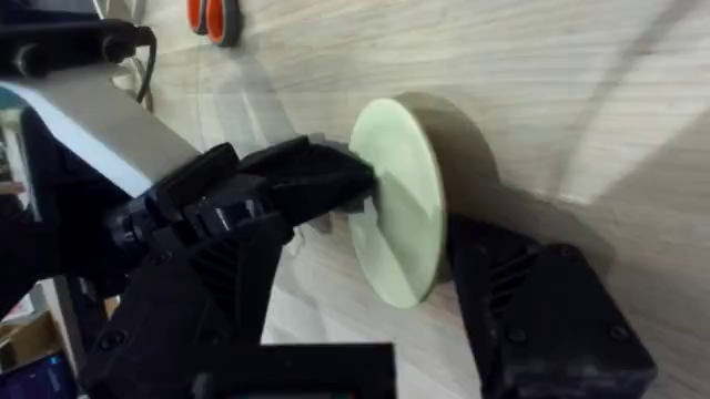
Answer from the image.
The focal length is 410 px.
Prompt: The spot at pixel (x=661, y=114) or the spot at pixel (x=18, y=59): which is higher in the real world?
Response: The spot at pixel (x=18, y=59)

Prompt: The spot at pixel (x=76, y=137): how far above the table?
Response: 14.0 cm

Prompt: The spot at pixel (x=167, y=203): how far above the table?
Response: 11.3 cm

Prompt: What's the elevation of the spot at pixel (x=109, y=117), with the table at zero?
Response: 11.9 cm

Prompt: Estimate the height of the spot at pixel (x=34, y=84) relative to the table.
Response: 15.1 cm

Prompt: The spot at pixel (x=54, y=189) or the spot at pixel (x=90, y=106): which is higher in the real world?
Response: The spot at pixel (x=54, y=189)

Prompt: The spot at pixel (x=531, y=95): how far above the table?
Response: 0.0 cm

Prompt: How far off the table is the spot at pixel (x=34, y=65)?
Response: 14.9 cm

